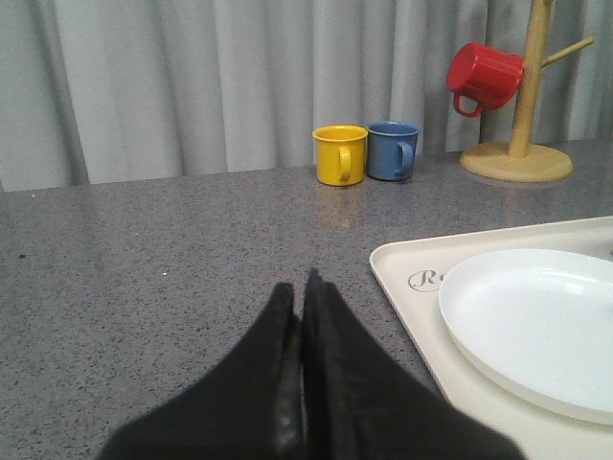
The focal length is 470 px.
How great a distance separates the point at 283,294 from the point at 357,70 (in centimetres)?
62.9

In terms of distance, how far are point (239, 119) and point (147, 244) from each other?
259 mm

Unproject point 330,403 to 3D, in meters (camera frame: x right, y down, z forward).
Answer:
(0.004, 0.030, 0.073)

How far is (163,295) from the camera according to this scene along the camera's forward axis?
421 mm

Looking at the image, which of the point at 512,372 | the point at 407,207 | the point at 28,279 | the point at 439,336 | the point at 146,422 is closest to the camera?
the point at 146,422

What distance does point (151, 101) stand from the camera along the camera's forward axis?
0.656m

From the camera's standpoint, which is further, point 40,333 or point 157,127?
point 157,127

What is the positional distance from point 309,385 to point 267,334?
0.015m

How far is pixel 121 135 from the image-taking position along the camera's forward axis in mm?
668

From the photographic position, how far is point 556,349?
33.7 centimetres

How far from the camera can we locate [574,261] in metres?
0.411

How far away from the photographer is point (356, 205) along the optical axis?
23.24 inches

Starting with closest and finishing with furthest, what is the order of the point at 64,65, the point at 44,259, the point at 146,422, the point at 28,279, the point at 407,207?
the point at 146,422
the point at 28,279
the point at 44,259
the point at 407,207
the point at 64,65

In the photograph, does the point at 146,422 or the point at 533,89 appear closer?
the point at 146,422

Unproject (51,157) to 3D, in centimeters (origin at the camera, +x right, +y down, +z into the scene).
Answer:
(-36.1, -7.2, 66.8)

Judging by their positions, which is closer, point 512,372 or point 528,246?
point 512,372

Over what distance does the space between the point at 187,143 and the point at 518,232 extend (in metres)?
0.470

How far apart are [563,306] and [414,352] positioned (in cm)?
13.8

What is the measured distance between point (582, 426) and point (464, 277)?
145mm

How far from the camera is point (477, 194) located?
2.011ft

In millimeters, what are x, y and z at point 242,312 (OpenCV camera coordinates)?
(-54, 87, 393)

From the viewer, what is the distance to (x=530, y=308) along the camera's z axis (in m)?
0.382

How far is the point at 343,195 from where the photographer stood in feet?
2.050
